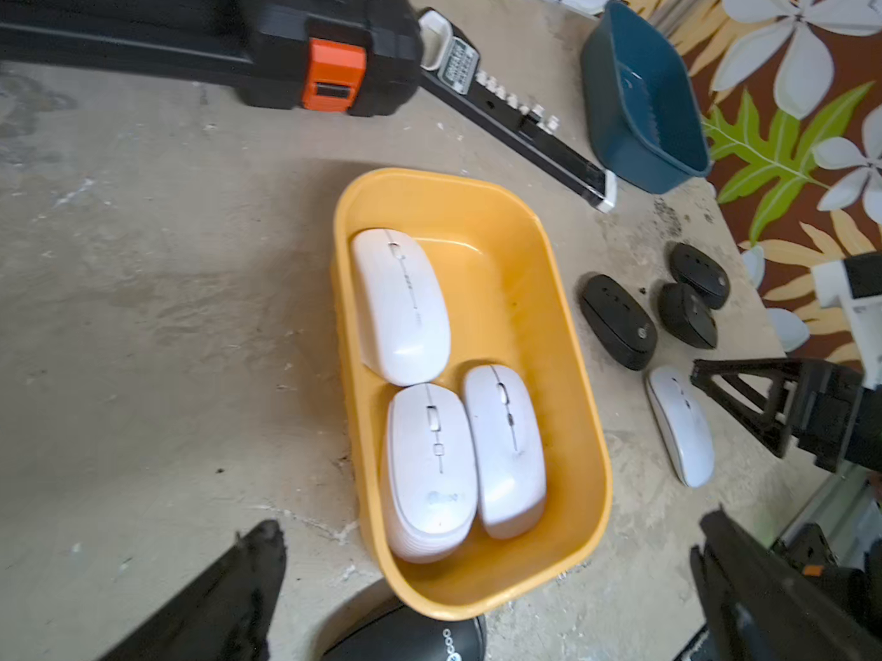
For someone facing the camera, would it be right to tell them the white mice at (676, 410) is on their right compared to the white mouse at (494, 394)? No
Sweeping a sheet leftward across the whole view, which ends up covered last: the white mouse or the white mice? The white mouse
